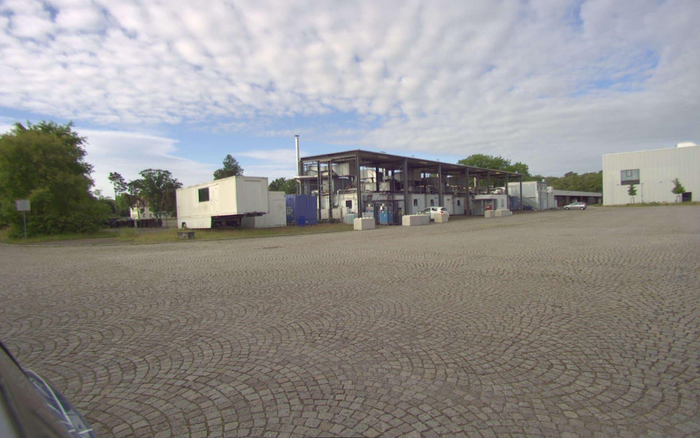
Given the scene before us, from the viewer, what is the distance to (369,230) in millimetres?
25634

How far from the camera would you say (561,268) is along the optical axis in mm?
7962

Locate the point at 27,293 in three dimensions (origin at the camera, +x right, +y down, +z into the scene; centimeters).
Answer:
(-642, 149, 737)

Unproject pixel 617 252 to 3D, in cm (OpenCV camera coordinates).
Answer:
(707, 87, 942)

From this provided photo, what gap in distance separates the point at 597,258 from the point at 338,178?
30.4 m

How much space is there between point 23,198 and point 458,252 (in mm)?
32726

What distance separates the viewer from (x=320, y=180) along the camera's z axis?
123 ft

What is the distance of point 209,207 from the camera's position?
2628 cm

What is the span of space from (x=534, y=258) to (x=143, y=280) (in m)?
9.60

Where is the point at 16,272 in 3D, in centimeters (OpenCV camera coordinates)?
(-946, 154, 1048)

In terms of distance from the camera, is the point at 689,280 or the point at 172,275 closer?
the point at 689,280

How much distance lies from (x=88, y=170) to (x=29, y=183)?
12339mm

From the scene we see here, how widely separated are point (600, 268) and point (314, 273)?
623 cm

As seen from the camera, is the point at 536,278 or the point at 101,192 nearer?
the point at 536,278

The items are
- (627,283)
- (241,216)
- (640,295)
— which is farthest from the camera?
(241,216)

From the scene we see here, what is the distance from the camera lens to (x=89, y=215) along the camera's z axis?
30251 mm

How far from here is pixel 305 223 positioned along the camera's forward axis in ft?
104

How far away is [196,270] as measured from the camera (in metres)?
9.85

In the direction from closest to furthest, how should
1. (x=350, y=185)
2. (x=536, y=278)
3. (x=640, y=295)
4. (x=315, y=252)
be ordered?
1. (x=640, y=295)
2. (x=536, y=278)
3. (x=315, y=252)
4. (x=350, y=185)

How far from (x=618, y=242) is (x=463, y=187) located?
51.8 meters

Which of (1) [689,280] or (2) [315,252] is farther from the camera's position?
(2) [315,252]

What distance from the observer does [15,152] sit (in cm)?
2688

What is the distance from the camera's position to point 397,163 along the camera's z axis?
150 feet
